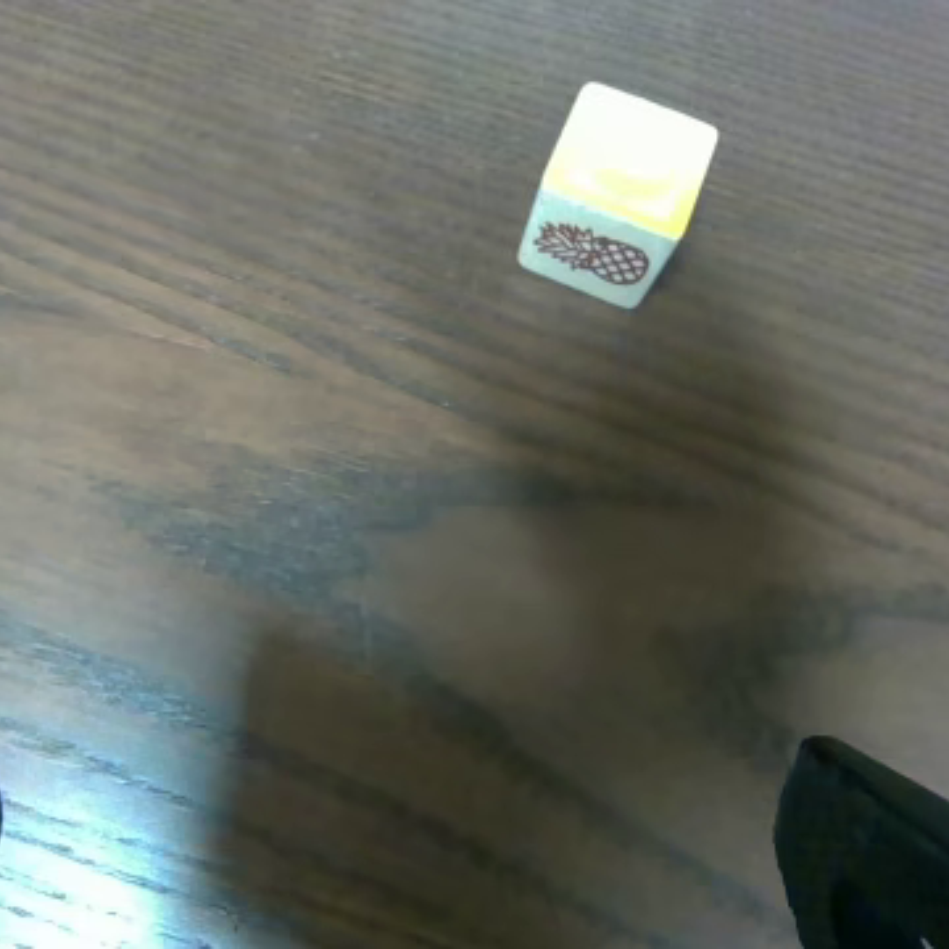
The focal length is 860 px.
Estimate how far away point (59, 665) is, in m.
0.17
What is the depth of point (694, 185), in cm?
16.9
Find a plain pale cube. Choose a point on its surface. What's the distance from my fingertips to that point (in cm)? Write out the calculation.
Where the fingertips would meet: at (373, 778), depth ≈ 9.5 cm
Plain pale cube: at (633, 148), depth ≈ 17.1 cm
Forward = object depth - fingertip depth = 17.1 - 9.5 = 7.6 cm
Right of the fingertips ≈ 5.1 cm
Down from the fingertips ≈ -9.9 cm
Distance = √(forward² + right² + down²) = √(7.6² + 5.1² + (-9.9)²) = 13.5 cm
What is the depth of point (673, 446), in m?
0.19
